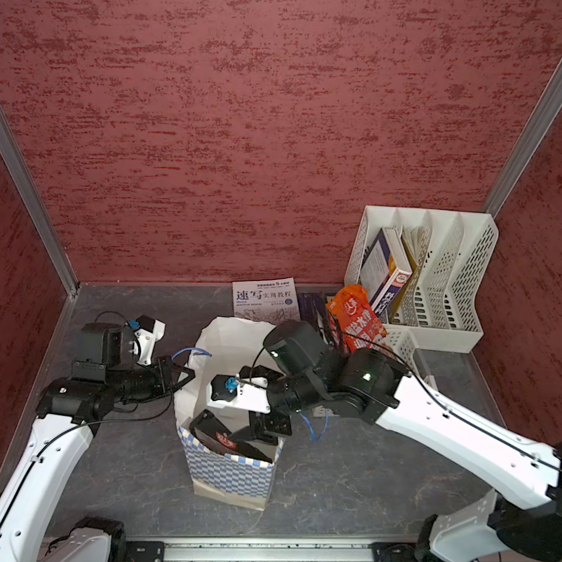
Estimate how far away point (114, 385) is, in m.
0.605
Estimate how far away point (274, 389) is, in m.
0.568
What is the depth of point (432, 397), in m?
0.451
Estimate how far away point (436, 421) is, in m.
0.439
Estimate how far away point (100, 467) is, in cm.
87.7
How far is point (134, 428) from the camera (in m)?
0.936
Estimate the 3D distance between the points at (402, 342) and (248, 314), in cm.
43.0
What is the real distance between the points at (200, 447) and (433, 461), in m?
0.578
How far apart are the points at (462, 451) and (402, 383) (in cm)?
9.4
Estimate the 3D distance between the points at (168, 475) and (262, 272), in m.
0.661
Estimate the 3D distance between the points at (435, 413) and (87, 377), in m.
0.463
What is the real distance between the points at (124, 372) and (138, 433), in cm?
35.5
